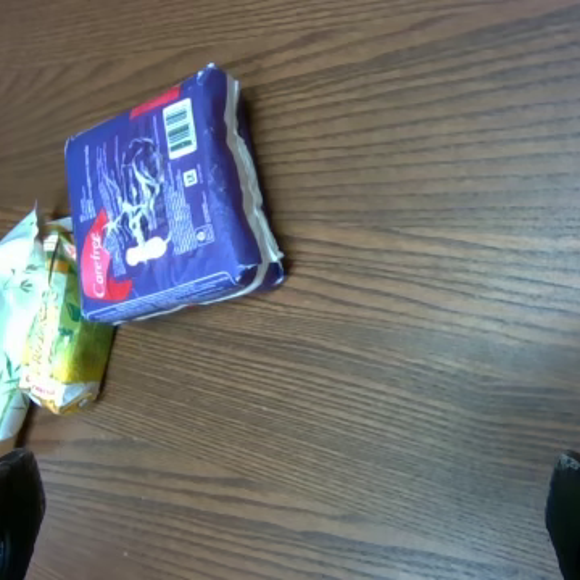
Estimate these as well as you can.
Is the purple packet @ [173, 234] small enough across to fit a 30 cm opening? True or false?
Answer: true
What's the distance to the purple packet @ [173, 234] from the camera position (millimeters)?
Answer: 295
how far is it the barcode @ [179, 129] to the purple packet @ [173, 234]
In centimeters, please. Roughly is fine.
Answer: 6
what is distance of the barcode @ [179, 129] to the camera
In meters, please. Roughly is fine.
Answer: 0.30
